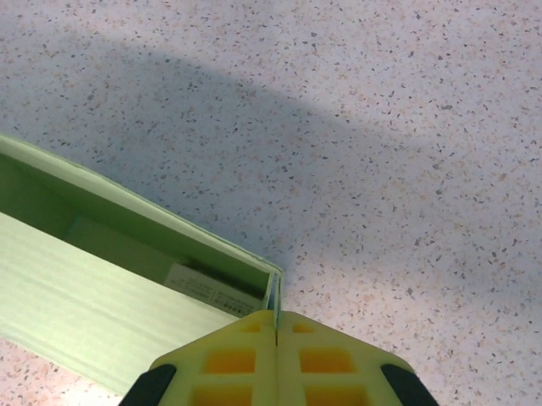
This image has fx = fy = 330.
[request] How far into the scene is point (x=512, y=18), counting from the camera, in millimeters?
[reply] 238 millimeters
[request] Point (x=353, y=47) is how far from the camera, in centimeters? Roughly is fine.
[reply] 24 centimeters
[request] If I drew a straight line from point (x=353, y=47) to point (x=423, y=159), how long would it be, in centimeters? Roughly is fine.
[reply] 10 centimeters
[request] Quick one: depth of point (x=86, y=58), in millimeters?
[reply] 250 millimeters
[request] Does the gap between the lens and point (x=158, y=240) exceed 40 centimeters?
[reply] no
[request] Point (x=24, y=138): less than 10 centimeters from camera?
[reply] no
